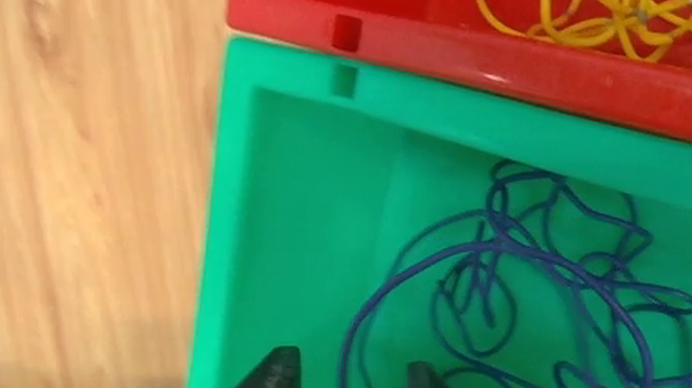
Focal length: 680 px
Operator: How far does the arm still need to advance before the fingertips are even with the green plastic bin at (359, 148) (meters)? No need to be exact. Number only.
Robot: 0.08
